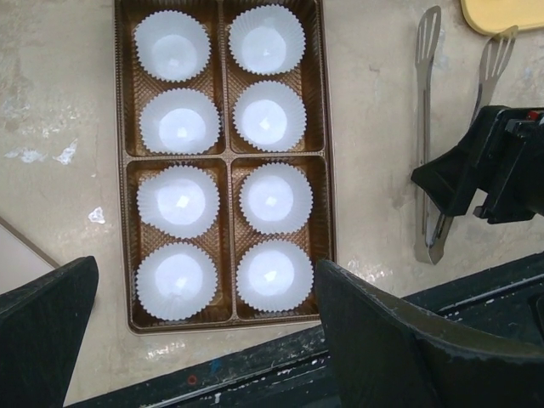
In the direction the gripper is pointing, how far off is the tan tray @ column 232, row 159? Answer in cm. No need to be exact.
Around 18 centimeters to go.
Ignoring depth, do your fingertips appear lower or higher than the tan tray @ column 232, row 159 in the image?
The fingertips are lower in the image.
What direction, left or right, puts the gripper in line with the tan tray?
Right, no doubt.
